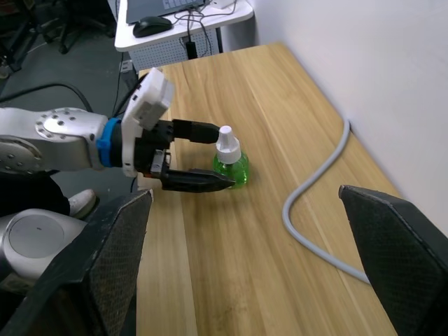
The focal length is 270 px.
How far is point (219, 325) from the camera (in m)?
0.262
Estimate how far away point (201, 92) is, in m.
0.519
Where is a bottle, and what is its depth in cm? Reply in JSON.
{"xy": [231, 162], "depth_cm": 33.8}
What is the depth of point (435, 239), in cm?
6.4
